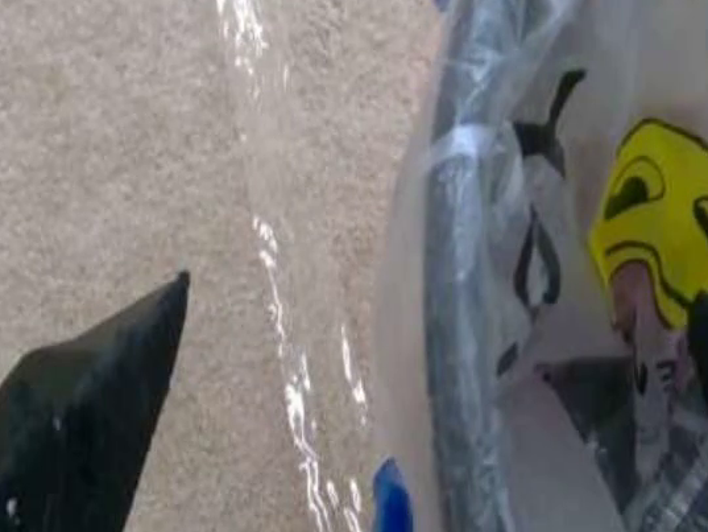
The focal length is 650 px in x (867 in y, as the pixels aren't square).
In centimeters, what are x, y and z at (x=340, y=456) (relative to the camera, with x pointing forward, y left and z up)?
(35.0, 0.7, -7.8)

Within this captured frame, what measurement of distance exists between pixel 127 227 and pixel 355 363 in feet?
0.476

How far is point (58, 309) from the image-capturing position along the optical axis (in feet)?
1.201

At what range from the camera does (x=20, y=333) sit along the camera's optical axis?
0.362 meters

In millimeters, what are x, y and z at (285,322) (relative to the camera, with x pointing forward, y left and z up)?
(370, 38, -25)

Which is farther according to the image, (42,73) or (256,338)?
(42,73)

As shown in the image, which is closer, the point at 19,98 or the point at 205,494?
the point at 205,494

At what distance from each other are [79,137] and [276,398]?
17.0 centimetres

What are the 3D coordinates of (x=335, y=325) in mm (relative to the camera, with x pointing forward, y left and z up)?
(371, 10, -26)

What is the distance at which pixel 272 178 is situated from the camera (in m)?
0.396

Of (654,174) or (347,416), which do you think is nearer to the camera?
(654,174)

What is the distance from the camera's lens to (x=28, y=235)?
37.8 cm

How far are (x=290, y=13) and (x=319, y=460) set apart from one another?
0.221m

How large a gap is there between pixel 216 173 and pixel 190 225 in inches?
1.14

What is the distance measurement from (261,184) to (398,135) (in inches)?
3.51

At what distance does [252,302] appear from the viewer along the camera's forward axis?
1.220 feet

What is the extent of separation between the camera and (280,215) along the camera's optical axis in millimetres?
389

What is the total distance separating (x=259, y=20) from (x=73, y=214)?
14.8 cm

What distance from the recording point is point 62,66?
413mm

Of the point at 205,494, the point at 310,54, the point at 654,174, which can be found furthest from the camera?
the point at 310,54

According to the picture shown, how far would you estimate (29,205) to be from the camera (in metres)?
0.384

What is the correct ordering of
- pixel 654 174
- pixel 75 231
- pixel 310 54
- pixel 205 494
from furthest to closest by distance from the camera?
1. pixel 310 54
2. pixel 75 231
3. pixel 205 494
4. pixel 654 174

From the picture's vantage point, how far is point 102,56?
0.416m
